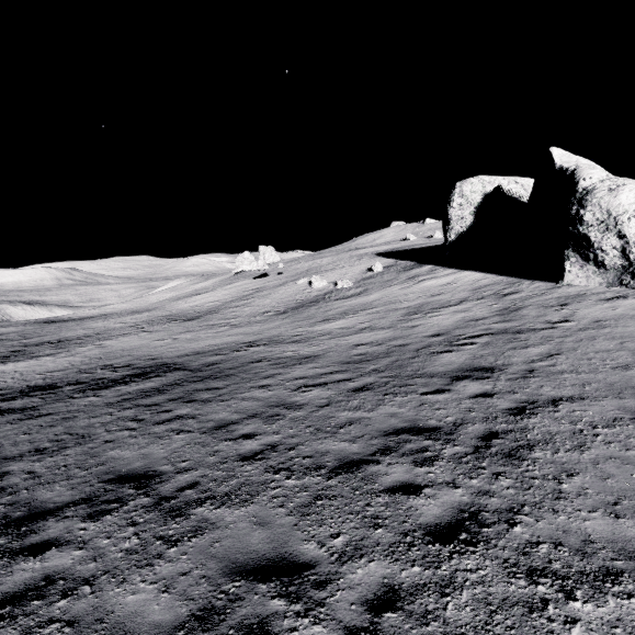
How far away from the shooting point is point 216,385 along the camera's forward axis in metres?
13.2

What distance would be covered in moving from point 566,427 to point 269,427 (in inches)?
248

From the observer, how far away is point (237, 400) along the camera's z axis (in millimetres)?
11104

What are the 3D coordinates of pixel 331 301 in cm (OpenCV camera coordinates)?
(119, -144, 3083)

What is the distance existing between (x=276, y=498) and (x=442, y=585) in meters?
2.78

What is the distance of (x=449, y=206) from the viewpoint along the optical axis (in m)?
30.0

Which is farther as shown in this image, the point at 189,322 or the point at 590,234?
the point at 189,322

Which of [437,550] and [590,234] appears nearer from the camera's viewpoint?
[437,550]

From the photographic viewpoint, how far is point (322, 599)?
3976mm

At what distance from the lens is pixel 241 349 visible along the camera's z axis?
769 inches

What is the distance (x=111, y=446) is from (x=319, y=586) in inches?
280

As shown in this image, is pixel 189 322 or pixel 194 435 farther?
pixel 189 322

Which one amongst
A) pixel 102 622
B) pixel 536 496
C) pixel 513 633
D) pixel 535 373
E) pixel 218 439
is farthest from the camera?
pixel 535 373

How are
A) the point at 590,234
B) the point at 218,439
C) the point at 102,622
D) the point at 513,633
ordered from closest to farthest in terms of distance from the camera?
the point at 513,633 < the point at 102,622 < the point at 218,439 < the point at 590,234

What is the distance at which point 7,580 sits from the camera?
4.72 metres

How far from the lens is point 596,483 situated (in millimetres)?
5385

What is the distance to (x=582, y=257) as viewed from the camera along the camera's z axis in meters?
17.9

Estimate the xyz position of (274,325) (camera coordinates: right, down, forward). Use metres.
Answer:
(-3.18, 0.57, 25.58)

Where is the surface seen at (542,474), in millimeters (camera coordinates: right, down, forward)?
(3545, 2483, 5720)

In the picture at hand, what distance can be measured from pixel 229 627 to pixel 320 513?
191 cm

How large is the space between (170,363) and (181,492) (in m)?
13.6

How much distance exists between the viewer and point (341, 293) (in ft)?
109

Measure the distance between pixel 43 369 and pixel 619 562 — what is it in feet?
95.4
